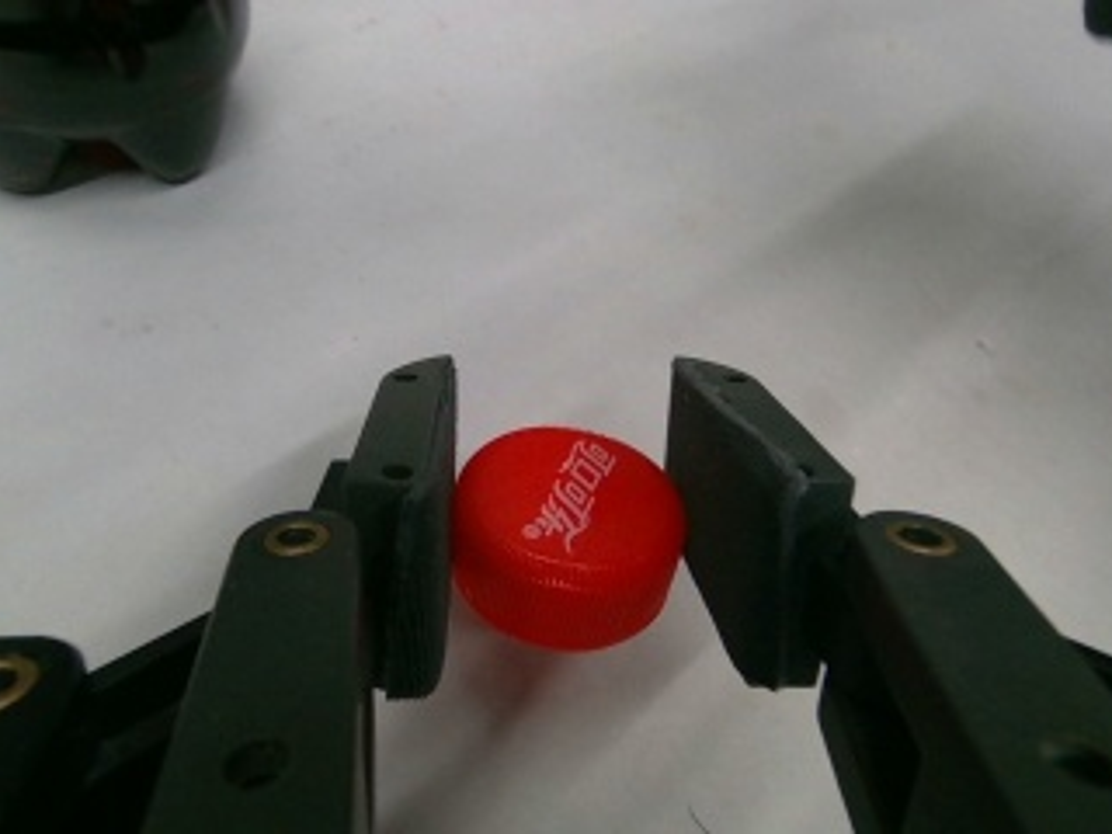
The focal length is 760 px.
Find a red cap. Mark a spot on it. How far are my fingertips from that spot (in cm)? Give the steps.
Where the fingertips would meet: pixel (579, 460), depth ≈ 11.2 cm
Red cap: pixel (568, 533), depth ≈ 8.9 cm
Ahead = object depth - fingertip depth = 8.9 - 11.2 = -2.3 cm
Right of the fingertips ≈ -0.4 cm
Down from the fingertips ≈ 0.7 cm
Straight-line distance = √(ahead² + right² + down²) = √((-2.3)² + (-0.4)² + 0.7²) = 2.4 cm
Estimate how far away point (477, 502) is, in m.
0.092
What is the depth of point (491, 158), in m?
0.161
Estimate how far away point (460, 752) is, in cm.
10.0
